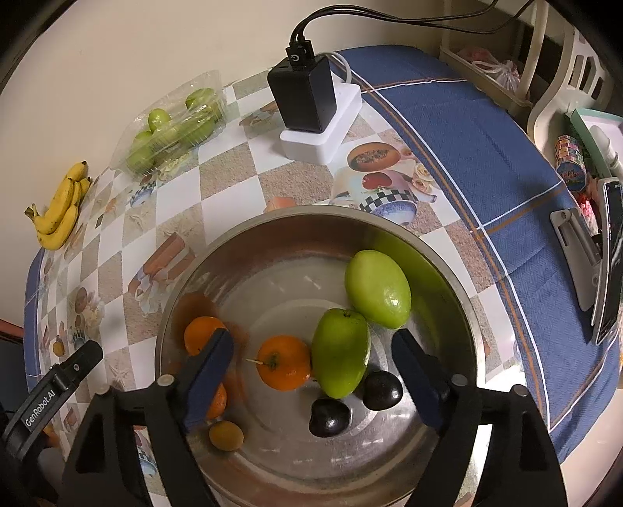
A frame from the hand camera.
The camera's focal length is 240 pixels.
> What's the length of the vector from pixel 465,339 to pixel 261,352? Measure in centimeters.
13.2 cm.
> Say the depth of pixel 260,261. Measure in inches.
7.3 in.
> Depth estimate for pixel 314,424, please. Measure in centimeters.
13.0 cm.
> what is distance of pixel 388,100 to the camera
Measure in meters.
0.234 m.
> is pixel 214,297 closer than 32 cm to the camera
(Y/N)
Y.
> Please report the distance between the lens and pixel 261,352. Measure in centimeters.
14.6 cm.
